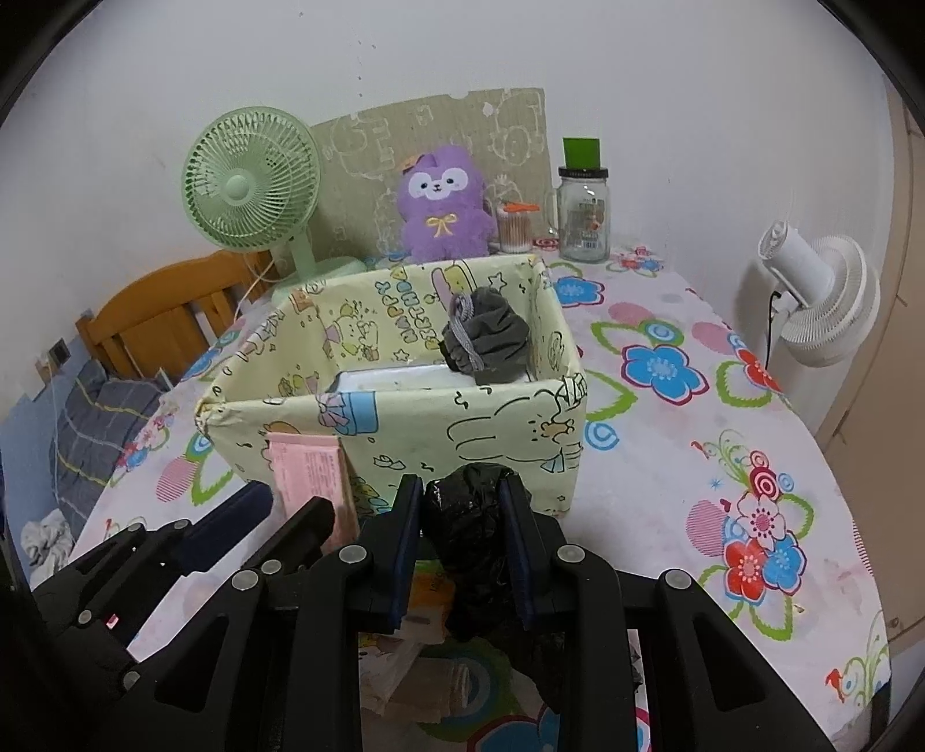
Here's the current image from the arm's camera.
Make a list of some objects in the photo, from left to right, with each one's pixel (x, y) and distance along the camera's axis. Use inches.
green fan: [251, 180], 13.1 in
pink packet: [304, 467], 6.0 in
patterned cardboard sheet: [363, 153], 19.9 in
purple plush toy: [440, 199], 18.1 in
cotton swab container: [513, 220], 19.6 in
glass mason jar: [583, 228], 17.3 in

